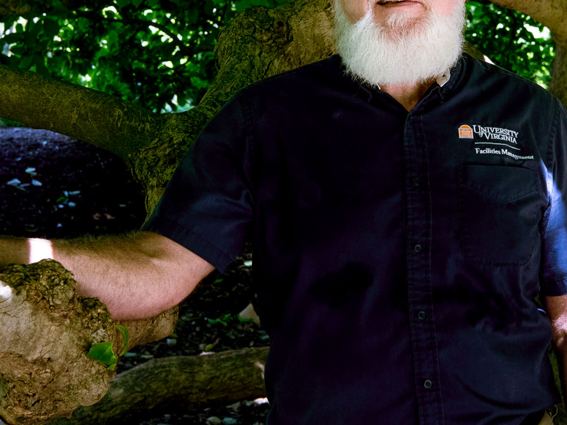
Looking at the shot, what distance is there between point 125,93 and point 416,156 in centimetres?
647

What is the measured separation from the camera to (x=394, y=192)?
2152mm

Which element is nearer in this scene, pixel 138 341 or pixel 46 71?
pixel 138 341

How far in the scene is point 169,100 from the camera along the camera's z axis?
26.3 feet

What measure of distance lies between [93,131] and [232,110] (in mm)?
1223

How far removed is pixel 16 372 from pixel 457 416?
3.29 ft

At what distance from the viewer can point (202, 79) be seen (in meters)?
8.01

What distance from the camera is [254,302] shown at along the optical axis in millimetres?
2365

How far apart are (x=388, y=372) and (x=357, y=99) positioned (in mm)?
699

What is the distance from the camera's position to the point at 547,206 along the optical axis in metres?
2.32

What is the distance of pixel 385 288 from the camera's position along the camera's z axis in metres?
2.10

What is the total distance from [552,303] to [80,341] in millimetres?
1251

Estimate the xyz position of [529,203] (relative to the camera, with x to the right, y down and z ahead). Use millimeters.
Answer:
(619, -22, 2277)

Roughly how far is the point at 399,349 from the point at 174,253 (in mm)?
580

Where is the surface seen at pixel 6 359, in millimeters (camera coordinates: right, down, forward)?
(-587, 311, 1851)

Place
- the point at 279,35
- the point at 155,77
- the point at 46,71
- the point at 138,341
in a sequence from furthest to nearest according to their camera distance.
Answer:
the point at 155,77 > the point at 46,71 > the point at 279,35 > the point at 138,341

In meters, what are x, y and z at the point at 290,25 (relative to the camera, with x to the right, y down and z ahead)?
(0.02, -0.65, 3.11)

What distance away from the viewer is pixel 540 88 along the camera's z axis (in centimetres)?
246

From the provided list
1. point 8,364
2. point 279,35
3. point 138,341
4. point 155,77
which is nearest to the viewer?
point 8,364

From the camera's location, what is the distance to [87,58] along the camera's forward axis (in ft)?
25.9

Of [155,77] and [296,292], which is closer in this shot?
[296,292]

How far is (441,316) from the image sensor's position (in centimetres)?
208

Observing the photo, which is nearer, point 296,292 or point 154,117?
point 296,292
